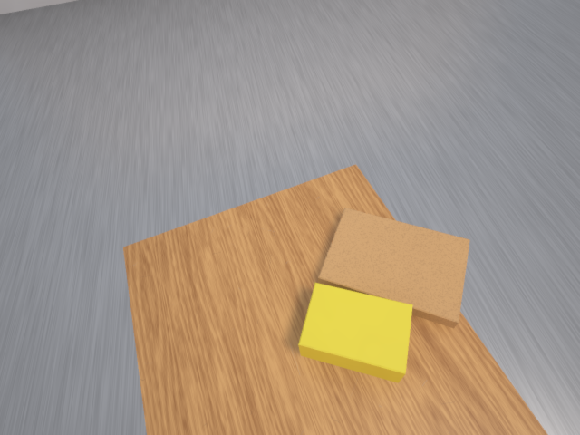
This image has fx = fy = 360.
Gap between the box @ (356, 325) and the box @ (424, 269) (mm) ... 4
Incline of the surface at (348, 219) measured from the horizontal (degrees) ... 0
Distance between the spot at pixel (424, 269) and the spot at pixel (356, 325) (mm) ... 72
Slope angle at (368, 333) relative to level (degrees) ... 0
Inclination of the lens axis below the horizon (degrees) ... 54
